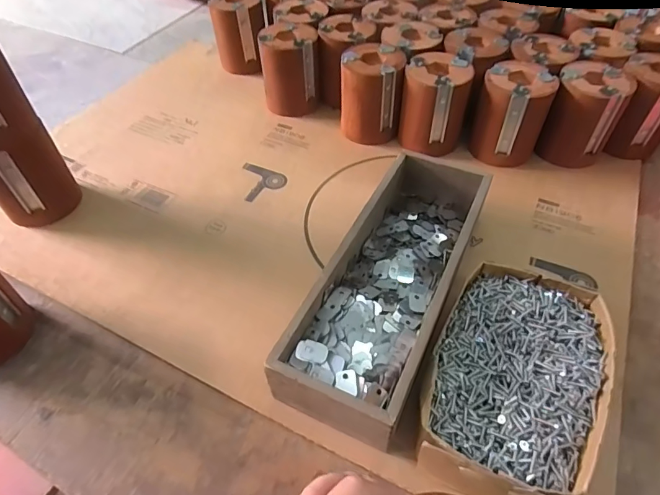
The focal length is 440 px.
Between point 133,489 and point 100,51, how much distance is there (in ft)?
2.415

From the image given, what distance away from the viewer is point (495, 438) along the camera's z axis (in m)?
0.299

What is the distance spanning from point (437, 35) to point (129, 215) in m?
0.445

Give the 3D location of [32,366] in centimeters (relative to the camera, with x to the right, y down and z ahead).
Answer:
(-26.9, 10.8, 39.5)

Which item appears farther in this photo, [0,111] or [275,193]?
[275,193]

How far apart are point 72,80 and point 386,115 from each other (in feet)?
1.723

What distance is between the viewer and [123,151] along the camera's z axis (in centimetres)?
57.9

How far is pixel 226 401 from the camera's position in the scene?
36.9cm

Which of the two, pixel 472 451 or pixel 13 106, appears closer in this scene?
pixel 472 451

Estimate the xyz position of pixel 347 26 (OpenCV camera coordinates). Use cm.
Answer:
(2.4, -29.7, 58.7)

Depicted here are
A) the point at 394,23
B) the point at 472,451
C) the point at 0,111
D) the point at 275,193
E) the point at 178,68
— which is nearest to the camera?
the point at 472,451

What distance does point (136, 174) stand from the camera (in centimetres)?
54.4

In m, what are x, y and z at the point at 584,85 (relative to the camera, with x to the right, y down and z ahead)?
(0.282, -0.180, 0.484)

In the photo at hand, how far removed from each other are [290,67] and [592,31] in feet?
1.283

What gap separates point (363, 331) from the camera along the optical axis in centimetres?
35.9

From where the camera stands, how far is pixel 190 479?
1.097 ft

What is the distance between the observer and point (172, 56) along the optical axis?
0.761m

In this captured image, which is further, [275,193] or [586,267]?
[275,193]

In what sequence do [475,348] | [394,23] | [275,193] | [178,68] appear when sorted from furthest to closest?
[178,68] → [394,23] → [275,193] → [475,348]

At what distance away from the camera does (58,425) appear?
36.1 centimetres

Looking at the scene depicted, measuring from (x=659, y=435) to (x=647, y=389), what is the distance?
3.9cm

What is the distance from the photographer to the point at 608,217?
0.487 m

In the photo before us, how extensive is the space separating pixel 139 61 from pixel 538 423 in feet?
2.566
